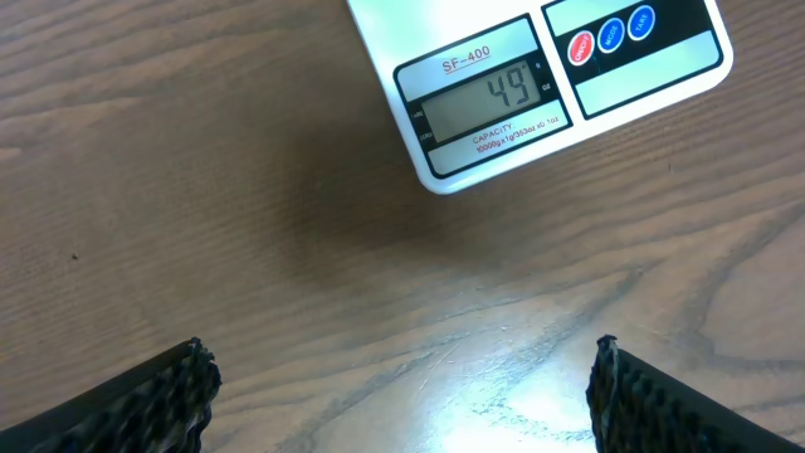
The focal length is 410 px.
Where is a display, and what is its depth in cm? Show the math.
Location: (501, 92)
Opposite edges: (429, 122), (534, 80)
Apparent size = sqrt((534 - 429)^2 + (122 - 80)^2) = 113 px
Real size ≈ 5.1 cm
Distance from the camera = focal length * real size / apparent size = 410 * 5.1 / 113 = 18.5 cm
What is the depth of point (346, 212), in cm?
20.2
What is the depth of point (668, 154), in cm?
19.4
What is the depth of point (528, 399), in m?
0.190
